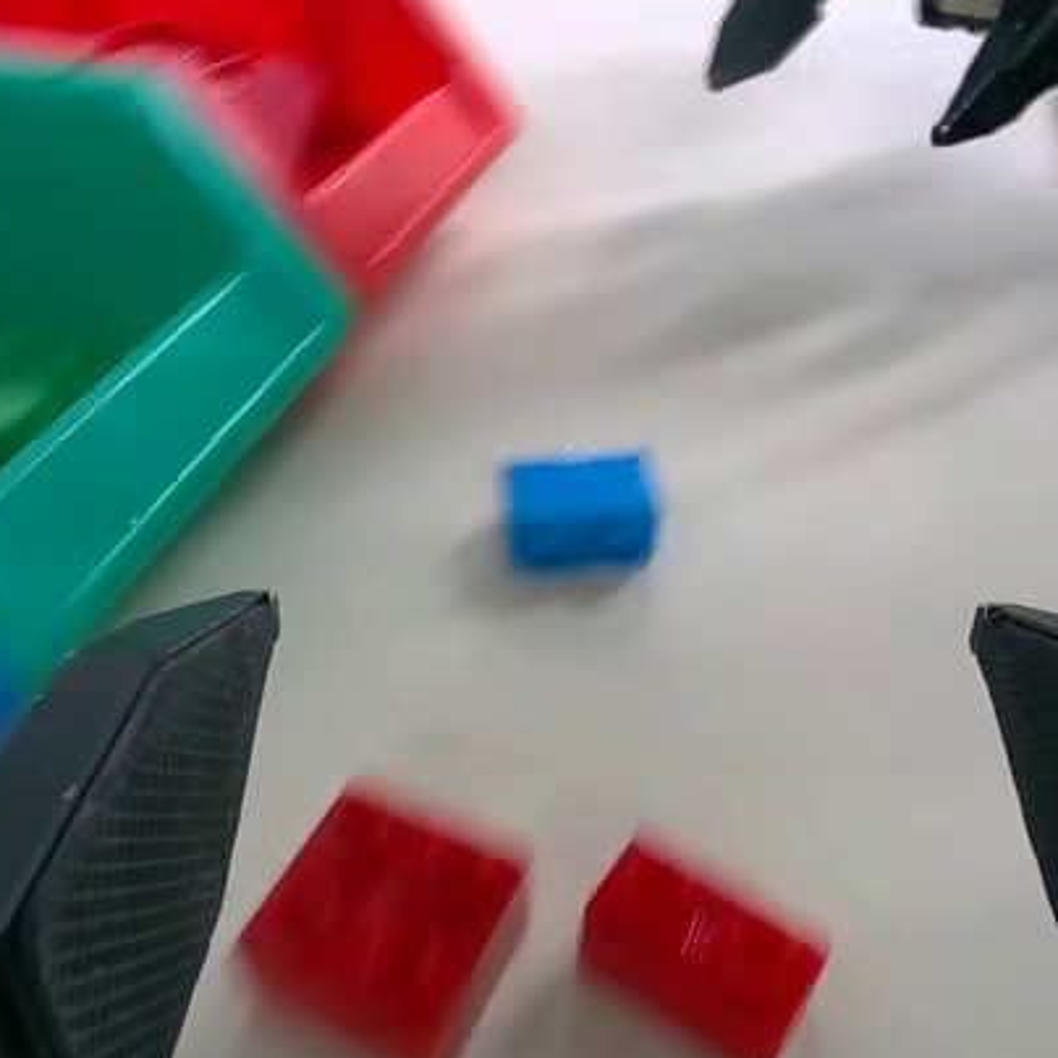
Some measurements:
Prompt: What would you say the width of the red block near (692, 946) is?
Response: About 3.4 cm across.

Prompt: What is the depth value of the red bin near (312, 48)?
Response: 33.2 cm.

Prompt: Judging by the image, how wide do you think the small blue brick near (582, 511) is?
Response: 3.2 cm, roughly.

